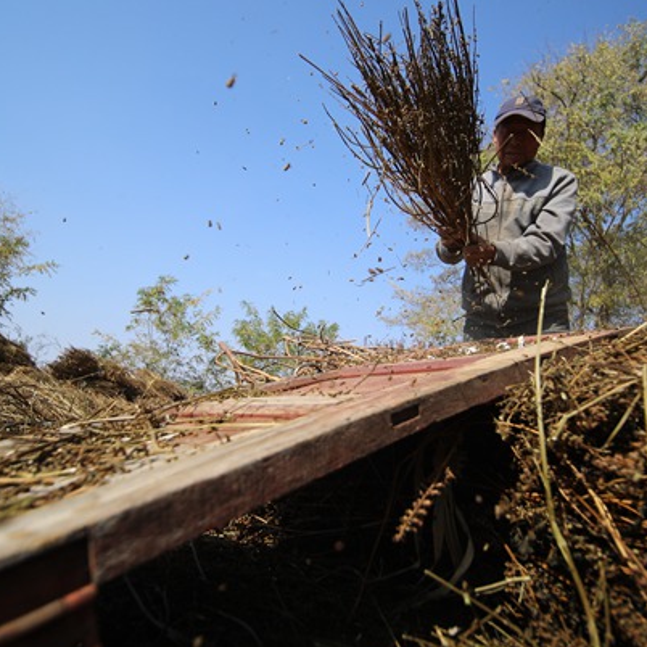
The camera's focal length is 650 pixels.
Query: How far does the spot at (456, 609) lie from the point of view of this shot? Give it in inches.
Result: roughly 67.1 inches
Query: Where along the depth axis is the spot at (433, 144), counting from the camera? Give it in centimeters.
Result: roughly 235.1 centimeters
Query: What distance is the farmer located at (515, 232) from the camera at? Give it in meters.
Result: roughly 2.595 meters
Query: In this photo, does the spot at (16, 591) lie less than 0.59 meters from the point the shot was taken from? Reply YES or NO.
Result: NO
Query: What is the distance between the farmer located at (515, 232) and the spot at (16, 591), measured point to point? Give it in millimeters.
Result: roughly 2077 millimeters
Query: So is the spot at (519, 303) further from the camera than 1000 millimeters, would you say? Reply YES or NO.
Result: YES
